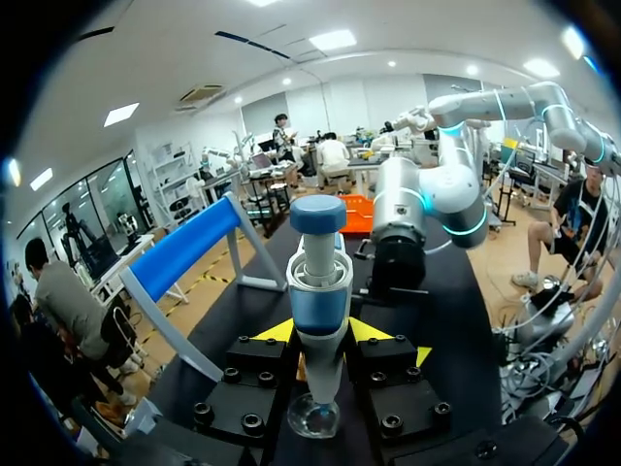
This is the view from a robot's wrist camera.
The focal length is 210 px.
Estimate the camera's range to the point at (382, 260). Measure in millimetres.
236 millimetres
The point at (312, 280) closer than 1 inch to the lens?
no
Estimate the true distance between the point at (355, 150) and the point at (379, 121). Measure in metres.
2.959 metres
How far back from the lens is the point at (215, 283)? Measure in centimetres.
184.3 centimetres
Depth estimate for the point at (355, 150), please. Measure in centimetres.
231.2 centimetres
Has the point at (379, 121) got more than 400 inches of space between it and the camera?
no
